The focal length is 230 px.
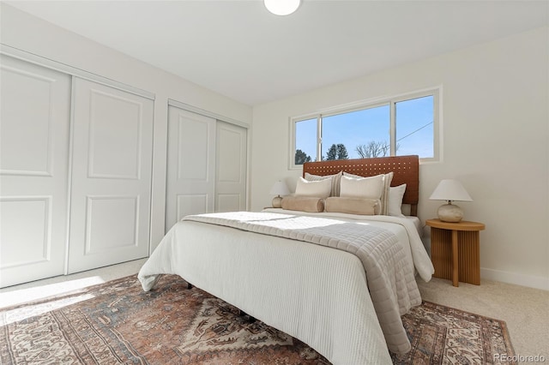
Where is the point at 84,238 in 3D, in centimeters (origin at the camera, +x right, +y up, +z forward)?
(-194, -57, 234)

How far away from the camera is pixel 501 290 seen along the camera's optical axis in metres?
2.01

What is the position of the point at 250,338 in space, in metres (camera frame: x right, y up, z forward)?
(-0.13, -0.89, 1.30)

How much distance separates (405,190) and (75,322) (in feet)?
10.2

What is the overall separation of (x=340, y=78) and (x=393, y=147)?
3.88 feet

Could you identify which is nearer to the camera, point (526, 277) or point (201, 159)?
point (526, 277)

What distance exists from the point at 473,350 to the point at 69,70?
3.79 m

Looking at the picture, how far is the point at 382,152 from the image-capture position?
3.05 metres

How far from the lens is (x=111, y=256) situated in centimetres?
253

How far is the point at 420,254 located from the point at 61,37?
3.77 meters

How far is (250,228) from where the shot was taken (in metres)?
1.43

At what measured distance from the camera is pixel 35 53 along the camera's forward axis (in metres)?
2.06

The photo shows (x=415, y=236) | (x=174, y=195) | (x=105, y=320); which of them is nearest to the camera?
(x=105, y=320)

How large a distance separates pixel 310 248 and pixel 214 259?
0.72 meters

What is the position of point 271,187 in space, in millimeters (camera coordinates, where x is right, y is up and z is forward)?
(-53, -83, 4039)

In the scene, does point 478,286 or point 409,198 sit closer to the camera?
point 478,286

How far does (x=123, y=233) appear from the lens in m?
2.63

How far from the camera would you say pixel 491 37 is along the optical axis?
2.25 meters

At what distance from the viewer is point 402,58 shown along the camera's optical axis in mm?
2652

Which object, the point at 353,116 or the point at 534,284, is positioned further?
the point at 353,116

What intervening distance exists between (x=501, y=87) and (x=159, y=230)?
162 inches

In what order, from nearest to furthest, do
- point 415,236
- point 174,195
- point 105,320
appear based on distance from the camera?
1. point 105,320
2. point 415,236
3. point 174,195

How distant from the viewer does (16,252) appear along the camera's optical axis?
198cm
